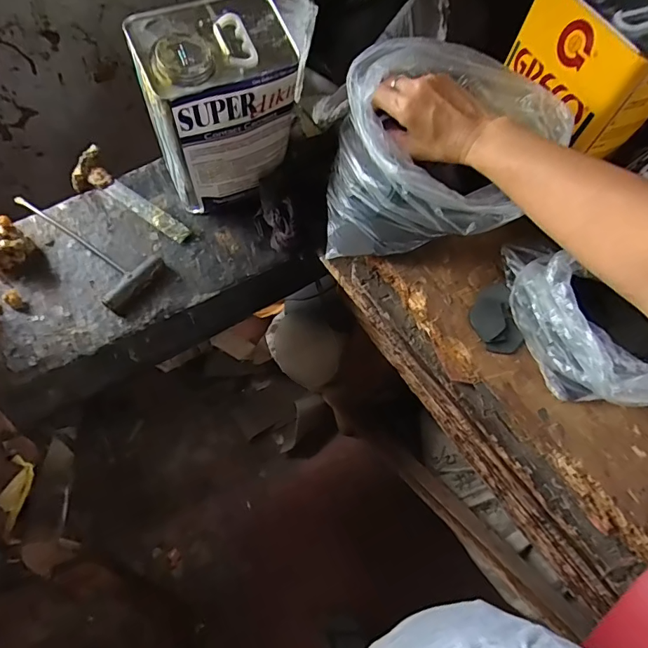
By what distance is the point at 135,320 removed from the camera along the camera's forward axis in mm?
584

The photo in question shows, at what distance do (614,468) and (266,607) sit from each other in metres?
0.933

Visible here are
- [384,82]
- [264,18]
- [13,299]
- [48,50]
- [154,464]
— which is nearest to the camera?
[384,82]

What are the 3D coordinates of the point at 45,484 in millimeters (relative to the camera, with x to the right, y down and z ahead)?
(-467, 270, 759)

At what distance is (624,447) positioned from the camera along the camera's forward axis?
488 millimetres

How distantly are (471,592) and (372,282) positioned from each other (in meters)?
0.729

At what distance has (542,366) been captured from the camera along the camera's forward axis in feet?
1.682

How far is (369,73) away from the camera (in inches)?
17.26

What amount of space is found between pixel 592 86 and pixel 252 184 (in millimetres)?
407

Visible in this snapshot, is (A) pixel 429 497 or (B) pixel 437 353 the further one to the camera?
(A) pixel 429 497

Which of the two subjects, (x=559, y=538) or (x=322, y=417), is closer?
(x=559, y=538)

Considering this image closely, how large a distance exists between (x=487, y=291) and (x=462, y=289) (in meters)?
0.030

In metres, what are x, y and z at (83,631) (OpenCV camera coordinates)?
(-0.556, 0.710, 1.043)

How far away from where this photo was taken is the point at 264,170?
60.2cm

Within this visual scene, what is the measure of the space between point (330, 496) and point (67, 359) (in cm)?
79.1

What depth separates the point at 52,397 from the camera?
0.565 meters

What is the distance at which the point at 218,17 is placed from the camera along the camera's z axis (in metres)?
0.477

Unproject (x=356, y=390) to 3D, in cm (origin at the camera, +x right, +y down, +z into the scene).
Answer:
(7.6, 15.7, 105.6)

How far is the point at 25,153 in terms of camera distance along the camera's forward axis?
87.8 cm

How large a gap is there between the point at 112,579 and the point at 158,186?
0.681 m

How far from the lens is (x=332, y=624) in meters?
1.053

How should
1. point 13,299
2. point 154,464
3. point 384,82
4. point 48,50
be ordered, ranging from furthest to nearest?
point 154,464, point 48,50, point 13,299, point 384,82

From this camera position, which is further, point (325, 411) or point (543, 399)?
point (325, 411)
